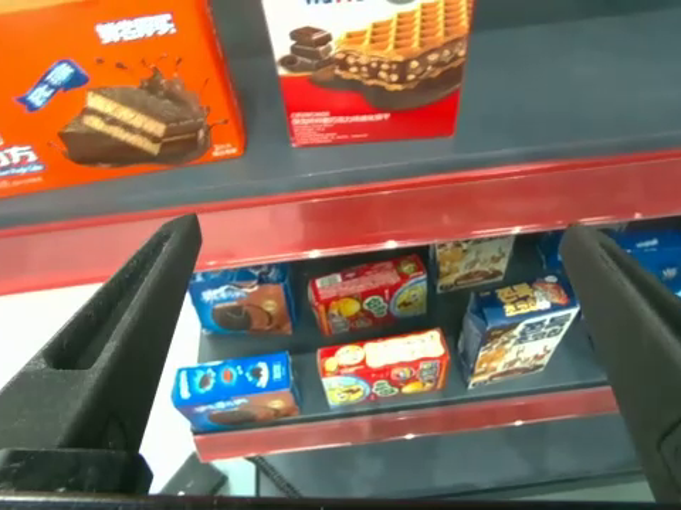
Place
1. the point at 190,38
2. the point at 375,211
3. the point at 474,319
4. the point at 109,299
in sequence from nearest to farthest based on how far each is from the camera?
the point at 109,299 → the point at 190,38 → the point at 375,211 → the point at 474,319

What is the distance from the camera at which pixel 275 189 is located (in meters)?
0.254

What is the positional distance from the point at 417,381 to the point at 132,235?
0.382 metres

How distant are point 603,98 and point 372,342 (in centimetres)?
33.5

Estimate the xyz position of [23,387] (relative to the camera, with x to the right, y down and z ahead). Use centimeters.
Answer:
(-5.1, 2.1, 7.5)

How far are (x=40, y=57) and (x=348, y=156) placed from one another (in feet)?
0.499

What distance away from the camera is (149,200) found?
25.5 cm

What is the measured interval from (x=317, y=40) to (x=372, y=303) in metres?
0.408

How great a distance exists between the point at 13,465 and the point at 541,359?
21.54 inches

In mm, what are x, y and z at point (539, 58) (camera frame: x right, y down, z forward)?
(130, -128, 301)

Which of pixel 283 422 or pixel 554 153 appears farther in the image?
pixel 283 422

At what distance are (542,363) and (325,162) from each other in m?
0.414

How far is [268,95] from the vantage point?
29.4 cm

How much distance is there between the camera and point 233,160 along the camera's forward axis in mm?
264

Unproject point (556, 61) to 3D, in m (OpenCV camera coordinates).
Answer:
(0.140, -0.125, 0.298)

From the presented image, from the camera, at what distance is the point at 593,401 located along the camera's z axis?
54.9 centimetres

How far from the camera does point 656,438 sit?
3.39 inches

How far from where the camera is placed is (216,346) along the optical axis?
2.069ft

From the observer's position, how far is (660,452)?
85 millimetres

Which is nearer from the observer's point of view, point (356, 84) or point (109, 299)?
point (109, 299)

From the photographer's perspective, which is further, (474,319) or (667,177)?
(474,319)

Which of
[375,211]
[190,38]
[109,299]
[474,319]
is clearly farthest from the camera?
[474,319]

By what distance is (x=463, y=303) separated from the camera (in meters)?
0.630
